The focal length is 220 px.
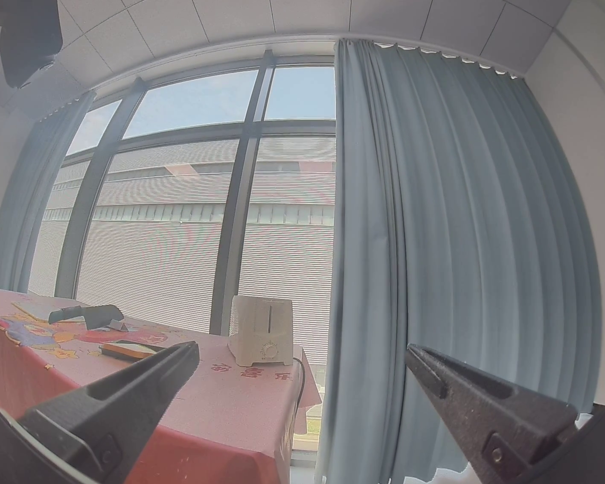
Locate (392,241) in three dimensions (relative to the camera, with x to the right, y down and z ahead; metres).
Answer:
(0.384, 0.000, 0.907)

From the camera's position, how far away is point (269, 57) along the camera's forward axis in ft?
4.973

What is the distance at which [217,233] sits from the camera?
1211 mm

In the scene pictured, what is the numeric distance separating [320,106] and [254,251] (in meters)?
1.101

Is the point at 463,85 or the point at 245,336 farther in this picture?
the point at 463,85

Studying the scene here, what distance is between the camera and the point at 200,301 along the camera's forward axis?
44.36 inches

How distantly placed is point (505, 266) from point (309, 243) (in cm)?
102.3

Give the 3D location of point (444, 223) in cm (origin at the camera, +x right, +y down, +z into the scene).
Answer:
(66.2, -8.3, 92.2)

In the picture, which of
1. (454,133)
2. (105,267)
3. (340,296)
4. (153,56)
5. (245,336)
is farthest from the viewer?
(153,56)

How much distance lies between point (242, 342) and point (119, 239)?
1454 mm

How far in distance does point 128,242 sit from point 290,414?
155.3 centimetres

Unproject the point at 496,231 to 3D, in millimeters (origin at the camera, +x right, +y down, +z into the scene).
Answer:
(989, -51, 901)

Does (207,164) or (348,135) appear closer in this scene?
(348,135)

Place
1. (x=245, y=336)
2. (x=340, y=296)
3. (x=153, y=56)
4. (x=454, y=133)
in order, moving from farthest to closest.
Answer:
1. (x=153, y=56)
2. (x=454, y=133)
3. (x=340, y=296)
4. (x=245, y=336)

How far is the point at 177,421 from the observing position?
0.625ft

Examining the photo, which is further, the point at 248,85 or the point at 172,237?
the point at 248,85

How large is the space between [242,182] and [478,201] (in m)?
1.294

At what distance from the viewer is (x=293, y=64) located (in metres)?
1.564

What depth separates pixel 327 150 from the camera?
50.76 inches

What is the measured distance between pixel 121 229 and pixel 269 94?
1.495 meters

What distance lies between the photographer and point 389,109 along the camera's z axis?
3.643 feet

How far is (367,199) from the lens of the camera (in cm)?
91.9

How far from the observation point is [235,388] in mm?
319
